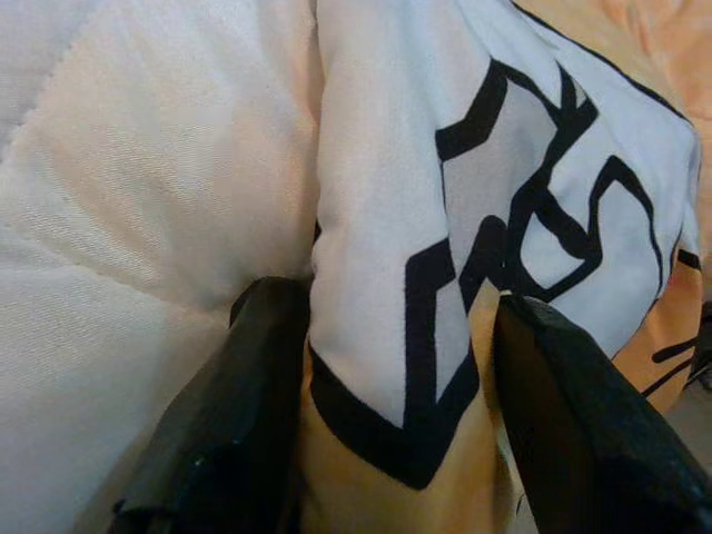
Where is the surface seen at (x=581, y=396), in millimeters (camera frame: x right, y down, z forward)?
(32, 19, 65)

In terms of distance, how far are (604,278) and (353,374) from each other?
95 mm

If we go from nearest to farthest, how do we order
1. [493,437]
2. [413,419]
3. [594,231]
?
[413,419]
[493,437]
[594,231]

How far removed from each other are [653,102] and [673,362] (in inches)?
4.74

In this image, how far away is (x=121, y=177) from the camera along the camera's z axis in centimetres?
7.7

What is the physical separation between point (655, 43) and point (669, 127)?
0.418 feet

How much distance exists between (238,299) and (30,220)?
38 millimetres

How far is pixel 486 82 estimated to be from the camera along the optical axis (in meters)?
0.10

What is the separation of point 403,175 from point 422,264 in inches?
0.58

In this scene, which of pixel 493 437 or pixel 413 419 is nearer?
pixel 413 419

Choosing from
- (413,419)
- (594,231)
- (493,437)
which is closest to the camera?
(413,419)

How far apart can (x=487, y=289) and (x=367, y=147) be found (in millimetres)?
42

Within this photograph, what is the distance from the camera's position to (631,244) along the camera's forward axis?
0.13 metres

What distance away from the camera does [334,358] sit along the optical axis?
0.07 metres

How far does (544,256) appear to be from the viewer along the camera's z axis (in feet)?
0.37

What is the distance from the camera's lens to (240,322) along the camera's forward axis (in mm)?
79

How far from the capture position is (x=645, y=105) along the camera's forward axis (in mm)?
162

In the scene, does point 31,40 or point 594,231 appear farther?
point 594,231

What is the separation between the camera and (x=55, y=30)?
76mm

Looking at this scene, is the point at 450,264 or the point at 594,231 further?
the point at 594,231

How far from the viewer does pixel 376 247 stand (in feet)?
0.22

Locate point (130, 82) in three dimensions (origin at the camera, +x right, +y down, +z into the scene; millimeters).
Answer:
(-39, -32, 77)

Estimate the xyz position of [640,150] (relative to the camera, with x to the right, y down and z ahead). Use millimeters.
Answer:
(88, -37, 141)
